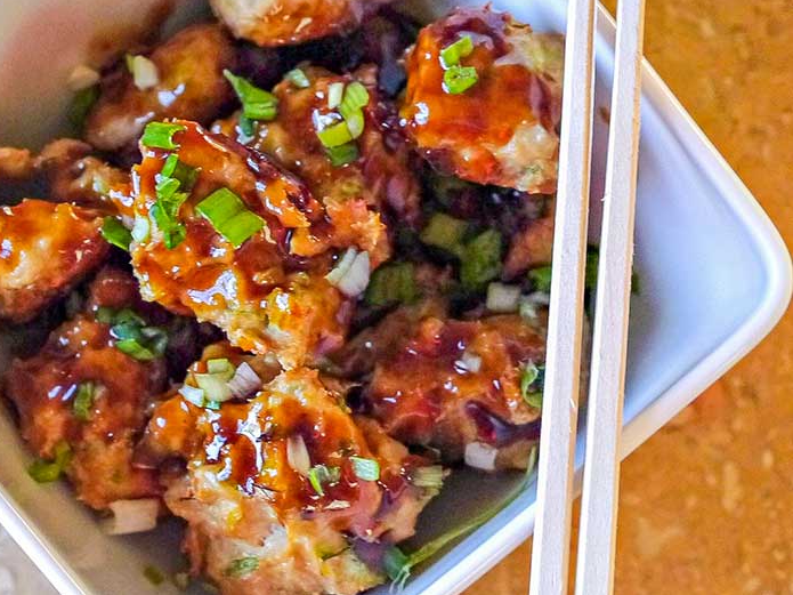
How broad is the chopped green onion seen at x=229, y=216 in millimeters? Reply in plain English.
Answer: I'd say 8 millimetres.
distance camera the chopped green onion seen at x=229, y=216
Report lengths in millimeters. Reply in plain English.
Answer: That's 353 millimetres.
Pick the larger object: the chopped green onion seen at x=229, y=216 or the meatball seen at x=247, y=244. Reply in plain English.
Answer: The meatball is physically larger.
